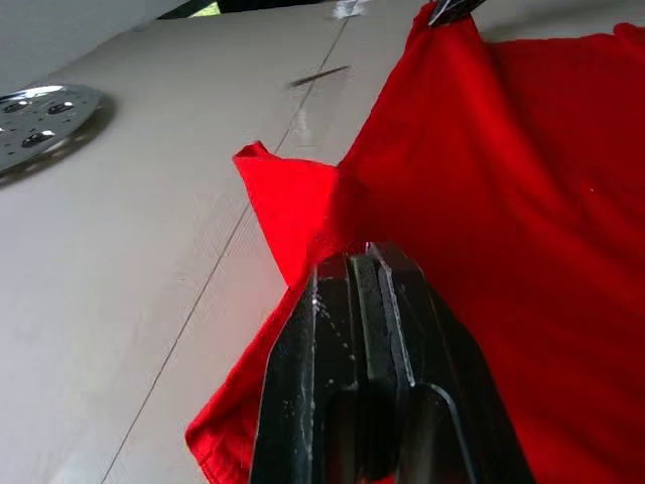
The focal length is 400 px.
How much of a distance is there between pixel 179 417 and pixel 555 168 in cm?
23.6

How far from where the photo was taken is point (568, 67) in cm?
31.2

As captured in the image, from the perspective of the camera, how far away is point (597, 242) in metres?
0.186

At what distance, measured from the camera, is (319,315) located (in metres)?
0.065

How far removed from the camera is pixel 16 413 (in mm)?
180

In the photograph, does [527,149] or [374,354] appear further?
[527,149]

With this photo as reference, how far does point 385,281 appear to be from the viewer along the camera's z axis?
0.238 ft

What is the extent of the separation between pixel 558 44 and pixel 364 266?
1.216 feet

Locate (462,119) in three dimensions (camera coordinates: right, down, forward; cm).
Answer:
(9.5, -8.3, 26.9)

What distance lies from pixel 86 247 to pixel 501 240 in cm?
25.5

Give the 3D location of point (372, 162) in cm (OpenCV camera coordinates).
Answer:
(3.1, -5.0, 25.3)

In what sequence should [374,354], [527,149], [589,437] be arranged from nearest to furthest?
[374,354], [589,437], [527,149]

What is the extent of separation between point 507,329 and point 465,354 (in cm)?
11.3

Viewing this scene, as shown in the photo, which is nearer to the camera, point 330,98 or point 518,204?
point 518,204

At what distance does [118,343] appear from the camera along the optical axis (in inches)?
7.82

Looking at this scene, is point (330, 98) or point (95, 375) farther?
point (330, 98)

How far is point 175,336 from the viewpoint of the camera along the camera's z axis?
19.5cm

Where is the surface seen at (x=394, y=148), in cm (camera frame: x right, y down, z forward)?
(4.7, -6.1, 26.1)

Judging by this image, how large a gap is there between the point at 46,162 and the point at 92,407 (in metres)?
0.291

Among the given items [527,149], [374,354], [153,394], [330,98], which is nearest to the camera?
[374,354]

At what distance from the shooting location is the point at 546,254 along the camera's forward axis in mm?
185

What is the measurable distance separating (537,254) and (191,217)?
8.10 inches

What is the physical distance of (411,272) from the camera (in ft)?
0.244
